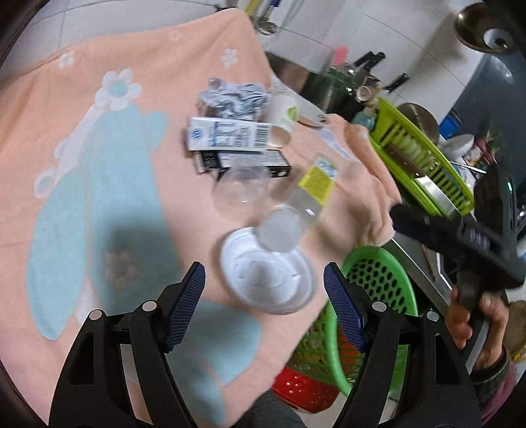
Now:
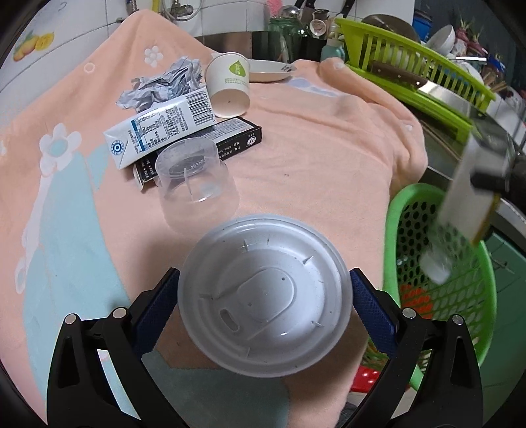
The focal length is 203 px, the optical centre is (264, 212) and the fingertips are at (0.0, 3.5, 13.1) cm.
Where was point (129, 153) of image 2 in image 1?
[202, 142]
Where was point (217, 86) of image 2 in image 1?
[273, 120]
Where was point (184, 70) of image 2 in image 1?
[258, 96]
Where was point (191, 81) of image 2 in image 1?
[260, 108]
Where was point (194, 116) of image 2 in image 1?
[255, 141]
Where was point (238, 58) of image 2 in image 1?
[295, 103]
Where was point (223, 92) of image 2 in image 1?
[276, 127]
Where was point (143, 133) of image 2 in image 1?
[219, 135]
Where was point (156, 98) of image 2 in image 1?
[230, 108]
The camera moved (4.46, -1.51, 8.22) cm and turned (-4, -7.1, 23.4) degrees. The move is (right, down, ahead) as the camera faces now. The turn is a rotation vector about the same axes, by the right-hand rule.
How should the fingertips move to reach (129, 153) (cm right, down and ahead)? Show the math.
Match in image 1: (202, 142)
Lens distortion: too large to triangulate
Estimated depth: about 14.6 cm
Right of the camera: about -12.1 cm
Down from the camera: about -5.3 cm
From the fingertips = (right, down, depth) - fingertips = (-12.1, -5.3, 14.6) - (0.0, 3.5, 13.1) = (-12.1, -8.8, 1.5) cm
Is that point where the fingertips would close? no
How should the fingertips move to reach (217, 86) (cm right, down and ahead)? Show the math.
Match in image 1: (273, 120)
Lens distortion: too large to triangulate
Estimated depth: about 20.5 cm
Right of the camera: about -5.7 cm
Down from the camera: about -15.2 cm
From the fingertips = (right, down, depth) - fingertips = (-5.7, -15.2, 20.5) - (0.0, 3.5, 13.1) = (-5.7, -18.7, 7.4) cm
Is that point where the fingertips would close? no
